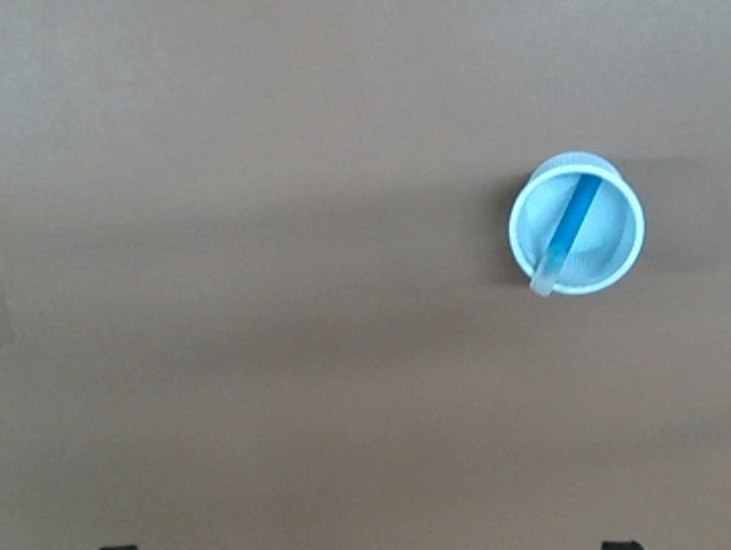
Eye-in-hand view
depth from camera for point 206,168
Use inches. 26.5 inches.
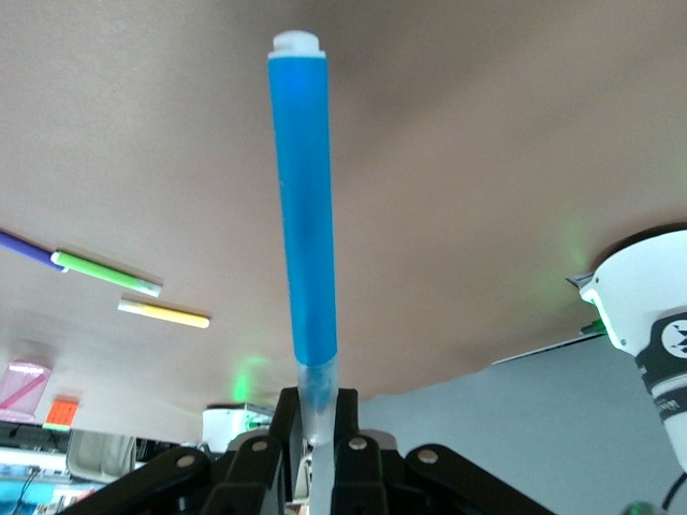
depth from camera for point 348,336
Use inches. 27.5 inches.
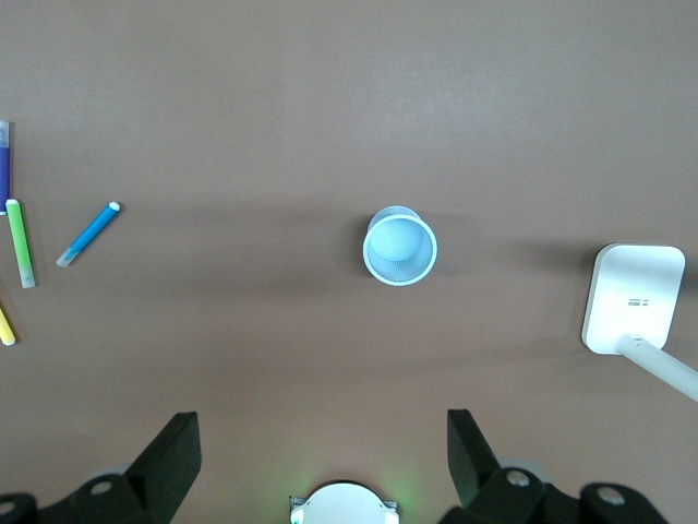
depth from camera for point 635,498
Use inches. 3.7 inches.
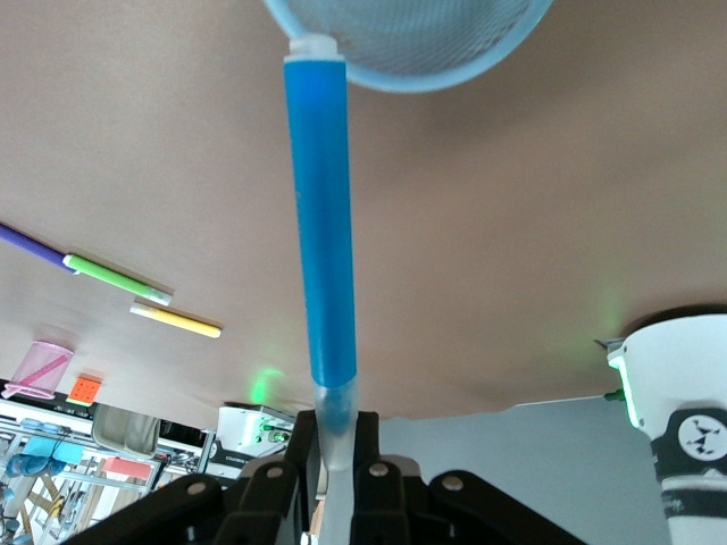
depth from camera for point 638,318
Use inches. 18.0 inches.
